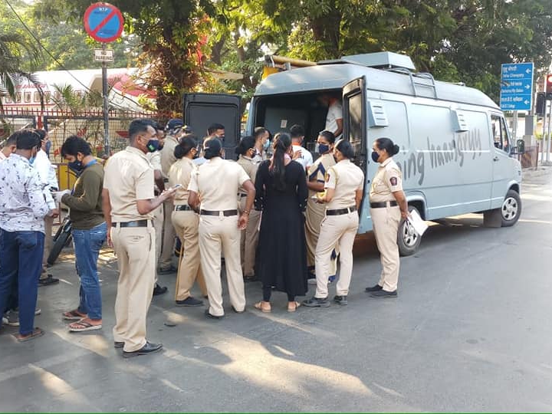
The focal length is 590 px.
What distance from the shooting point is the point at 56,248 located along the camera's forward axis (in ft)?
24.8

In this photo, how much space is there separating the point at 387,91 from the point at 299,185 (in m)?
2.66

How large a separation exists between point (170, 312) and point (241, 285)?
0.76 m

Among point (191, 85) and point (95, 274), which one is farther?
point (191, 85)

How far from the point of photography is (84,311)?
5.57 meters

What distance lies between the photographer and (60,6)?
1129cm

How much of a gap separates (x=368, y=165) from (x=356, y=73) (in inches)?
51.4

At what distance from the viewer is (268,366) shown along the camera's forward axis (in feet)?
14.6

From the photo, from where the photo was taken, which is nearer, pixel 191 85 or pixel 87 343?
pixel 87 343

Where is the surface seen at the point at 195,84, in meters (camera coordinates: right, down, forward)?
(-1.59, -2.40, 11.66)

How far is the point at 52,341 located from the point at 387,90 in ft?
16.8

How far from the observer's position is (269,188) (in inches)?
229

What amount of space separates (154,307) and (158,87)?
643cm

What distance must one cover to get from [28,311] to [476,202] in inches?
293

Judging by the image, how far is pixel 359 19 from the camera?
12.6 meters

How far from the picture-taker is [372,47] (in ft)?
43.1

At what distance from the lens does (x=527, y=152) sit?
25.5 m

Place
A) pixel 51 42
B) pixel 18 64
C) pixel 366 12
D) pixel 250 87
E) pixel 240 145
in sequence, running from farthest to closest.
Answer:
pixel 51 42 → pixel 250 87 → pixel 366 12 → pixel 18 64 → pixel 240 145

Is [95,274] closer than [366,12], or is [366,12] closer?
[95,274]

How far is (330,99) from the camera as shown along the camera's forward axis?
8.59 metres

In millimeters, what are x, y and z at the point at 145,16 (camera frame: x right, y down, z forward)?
(-2322, -3383, 10509)

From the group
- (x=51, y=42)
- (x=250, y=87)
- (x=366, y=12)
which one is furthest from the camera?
(x=51, y=42)

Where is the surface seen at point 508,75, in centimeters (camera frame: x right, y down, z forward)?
(688, -389, 1777)
